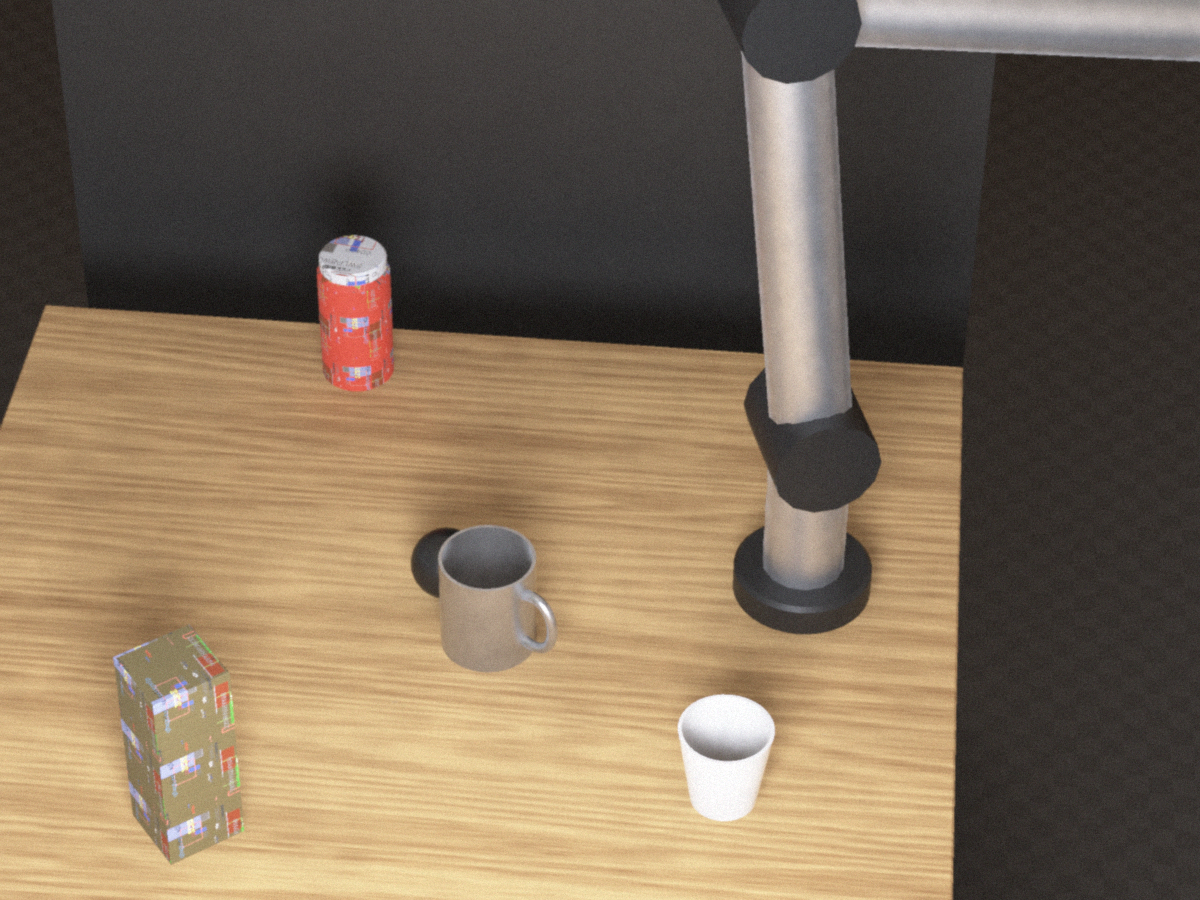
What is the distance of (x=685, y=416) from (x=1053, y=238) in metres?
1.434

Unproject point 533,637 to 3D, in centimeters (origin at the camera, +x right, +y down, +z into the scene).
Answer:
(-6.1, 17.1, 295.8)

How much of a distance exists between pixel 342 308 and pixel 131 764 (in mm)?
602

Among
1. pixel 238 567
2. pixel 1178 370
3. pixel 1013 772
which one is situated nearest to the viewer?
pixel 238 567

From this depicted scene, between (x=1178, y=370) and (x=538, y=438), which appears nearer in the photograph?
(x=538, y=438)

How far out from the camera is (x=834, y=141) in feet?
8.767

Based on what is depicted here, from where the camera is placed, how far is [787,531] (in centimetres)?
294.2

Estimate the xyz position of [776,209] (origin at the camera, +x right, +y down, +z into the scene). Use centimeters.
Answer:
(14.7, -20.0, 269.6)

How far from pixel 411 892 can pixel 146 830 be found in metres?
0.240

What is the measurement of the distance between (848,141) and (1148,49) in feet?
2.318

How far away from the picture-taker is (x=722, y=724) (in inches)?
111.07

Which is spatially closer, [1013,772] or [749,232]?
[749,232]

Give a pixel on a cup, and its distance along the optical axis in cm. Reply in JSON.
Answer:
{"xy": [725, 754], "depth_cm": 283.8}

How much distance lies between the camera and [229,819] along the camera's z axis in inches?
109.23

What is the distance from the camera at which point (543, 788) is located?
283.7 centimetres

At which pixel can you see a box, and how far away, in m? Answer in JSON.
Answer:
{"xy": [179, 743], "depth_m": 2.683}

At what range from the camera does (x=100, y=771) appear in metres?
2.847

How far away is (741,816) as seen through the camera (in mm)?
2811

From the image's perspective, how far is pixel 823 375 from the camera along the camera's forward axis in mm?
2816
